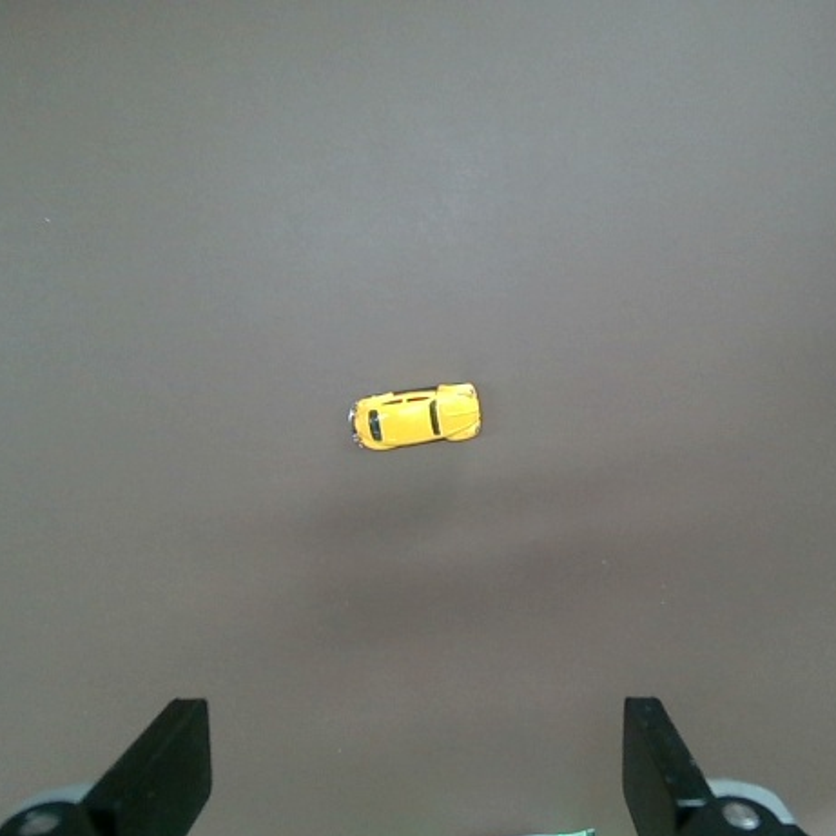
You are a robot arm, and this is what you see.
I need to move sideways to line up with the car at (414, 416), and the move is 0.030 m left.
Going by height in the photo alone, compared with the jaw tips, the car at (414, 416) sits higher.
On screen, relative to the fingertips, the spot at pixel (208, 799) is lower.
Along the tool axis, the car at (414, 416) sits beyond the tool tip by 0.422 m.
